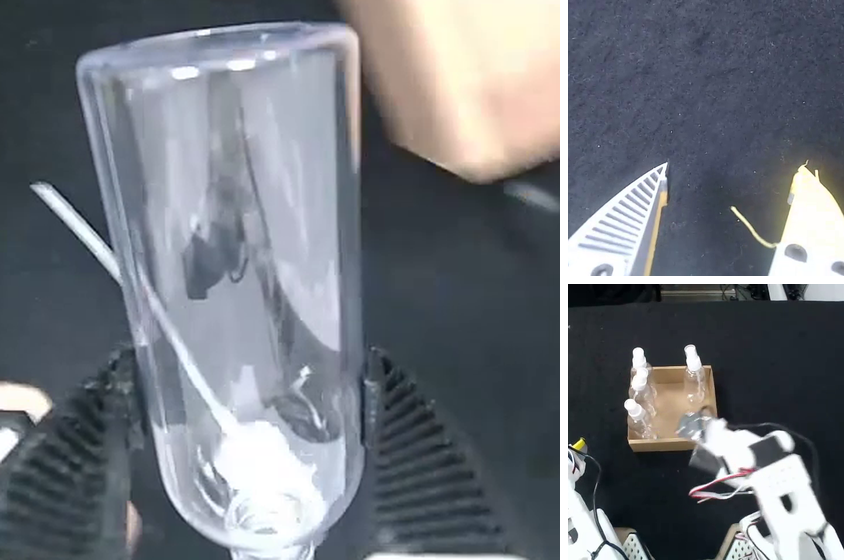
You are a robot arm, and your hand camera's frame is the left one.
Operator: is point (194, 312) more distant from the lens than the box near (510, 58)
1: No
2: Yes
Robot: 1
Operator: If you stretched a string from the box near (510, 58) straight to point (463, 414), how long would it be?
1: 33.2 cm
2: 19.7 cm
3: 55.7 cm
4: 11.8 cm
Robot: 4
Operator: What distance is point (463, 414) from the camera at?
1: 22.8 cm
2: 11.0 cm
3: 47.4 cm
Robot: 1
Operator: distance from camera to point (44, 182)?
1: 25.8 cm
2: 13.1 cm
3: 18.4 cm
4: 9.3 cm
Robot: 3
